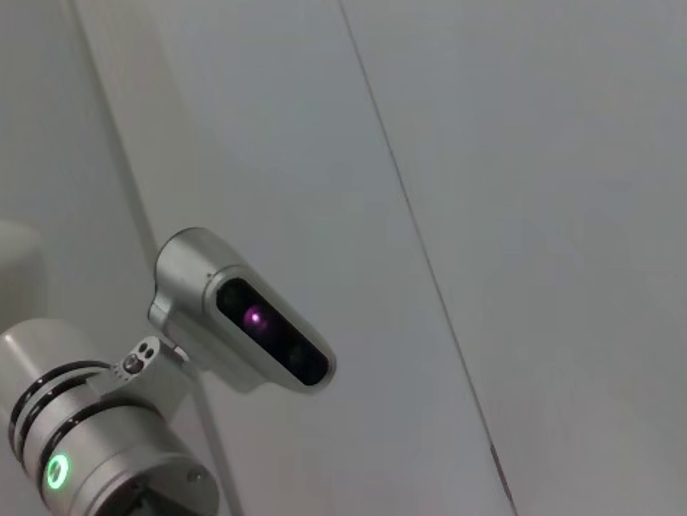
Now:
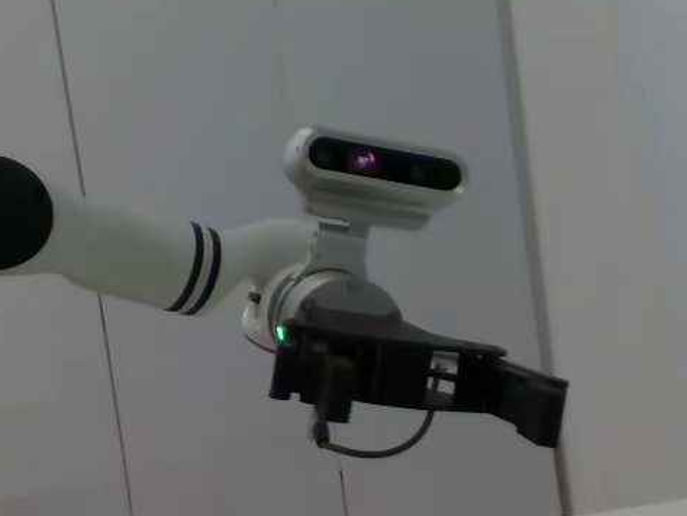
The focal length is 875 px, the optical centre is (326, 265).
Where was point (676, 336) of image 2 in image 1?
[325, 475]
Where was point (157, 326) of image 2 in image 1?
out of view
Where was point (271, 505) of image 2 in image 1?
out of view
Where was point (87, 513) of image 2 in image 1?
out of view
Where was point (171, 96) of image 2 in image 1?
out of view
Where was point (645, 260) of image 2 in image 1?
[286, 402]
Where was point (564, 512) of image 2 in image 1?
out of view
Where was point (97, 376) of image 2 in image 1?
out of view
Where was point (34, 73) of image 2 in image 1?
out of view
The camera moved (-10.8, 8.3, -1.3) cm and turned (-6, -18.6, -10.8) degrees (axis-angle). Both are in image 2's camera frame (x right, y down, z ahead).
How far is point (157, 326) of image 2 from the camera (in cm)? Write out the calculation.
Same point in image 1: out of view, so can't triangulate
Depth ~ 151.5 cm
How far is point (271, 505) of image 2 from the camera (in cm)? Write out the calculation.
Same point in image 1: out of view, so can't triangulate
Depth ~ 154.5 cm
